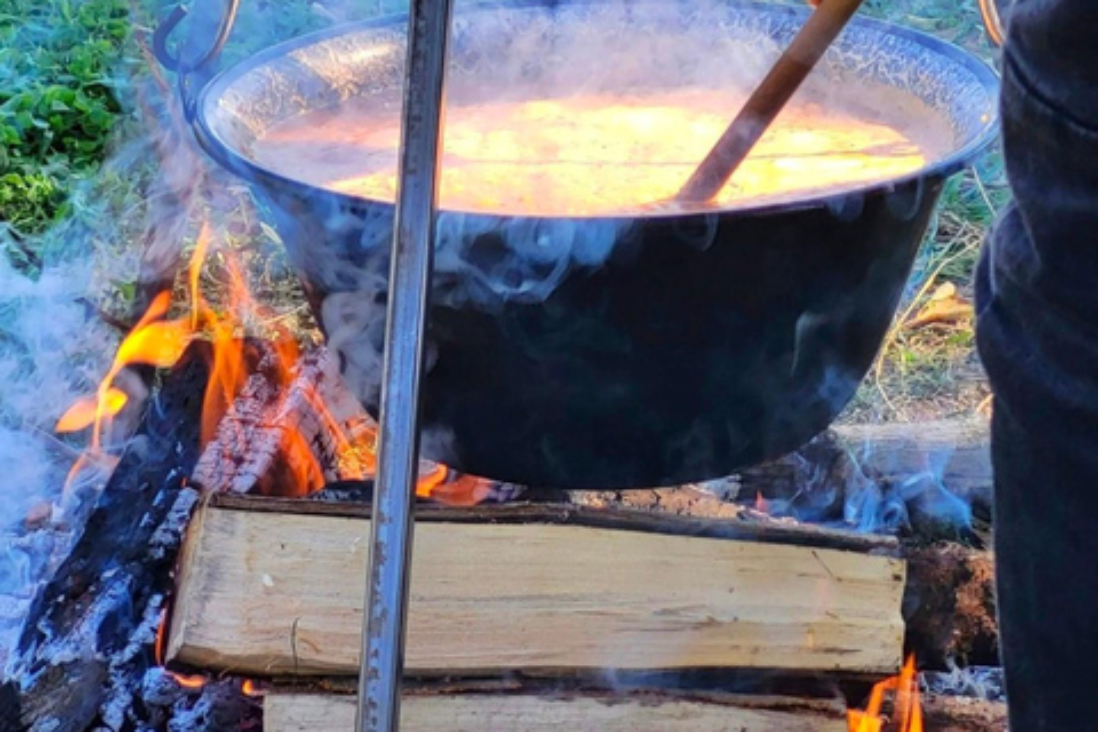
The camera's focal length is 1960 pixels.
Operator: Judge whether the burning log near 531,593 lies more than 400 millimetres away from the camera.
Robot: yes
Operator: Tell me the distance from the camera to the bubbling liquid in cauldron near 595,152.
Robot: 985 millimetres
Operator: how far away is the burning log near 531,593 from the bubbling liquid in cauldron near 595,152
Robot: 223 millimetres
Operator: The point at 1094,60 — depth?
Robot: 626 millimetres
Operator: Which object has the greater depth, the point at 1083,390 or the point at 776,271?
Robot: the point at 776,271
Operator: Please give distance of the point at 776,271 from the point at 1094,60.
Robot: 259 millimetres
